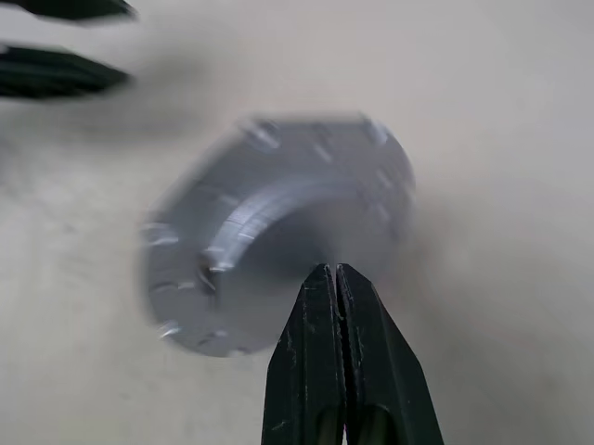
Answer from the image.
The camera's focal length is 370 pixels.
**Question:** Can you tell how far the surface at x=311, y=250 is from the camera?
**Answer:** That's 9.8 centimeters.

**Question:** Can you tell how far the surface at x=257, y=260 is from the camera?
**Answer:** That's 9.2 centimeters.

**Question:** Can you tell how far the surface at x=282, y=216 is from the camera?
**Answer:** That's 9.0 centimeters.

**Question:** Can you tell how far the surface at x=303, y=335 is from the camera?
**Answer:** That's 6.9 centimeters.

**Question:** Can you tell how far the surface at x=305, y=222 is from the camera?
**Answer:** That's 9.3 centimeters.

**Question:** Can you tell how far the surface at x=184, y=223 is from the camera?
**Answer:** That's 8.5 centimeters.

